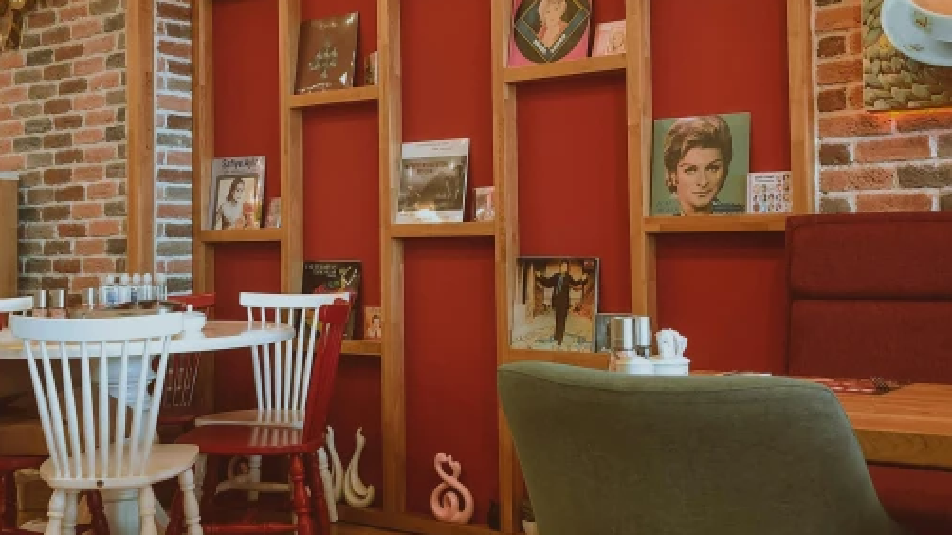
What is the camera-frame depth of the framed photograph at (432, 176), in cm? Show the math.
Edges: (432, 141), (432, 223)
Real size parallel to the image plane: about 31.9 cm
Apparent size = 223 - 141 = 82 px
Focal length: about 1140 px
Depth = focal length * real size / apparent size = 1140 * 31.9 / 82 = 443.5 cm
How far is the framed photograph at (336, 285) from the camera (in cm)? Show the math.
Edges: (346, 259), (346, 338)
Real size parallel to the image plane: about 32.6 cm
Apparent size = 338 - 259 = 79 px
Depth = focal length * real size / apparent size = 1140 * 32.6 / 79 = 470.4 cm
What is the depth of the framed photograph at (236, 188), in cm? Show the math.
Edges: (236, 157), (236, 229)
Real size parallel to the image plane: about 32.5 cm
Apparent size = 229 - 157 = 72 px
Depth = focal length * real size / apparent size = 1140 * 32.5 / 72 = 514.6 cm
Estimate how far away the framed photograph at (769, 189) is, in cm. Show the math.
Edges: (746, 192), (792, 192)
Real size parallel to the image plane: about 14.3 cm
Apparent size = 792 - 746 = 46 px
Depth = focal length * real size / apparent size = 1140 * 14.3 / 46 = 354.4 cm
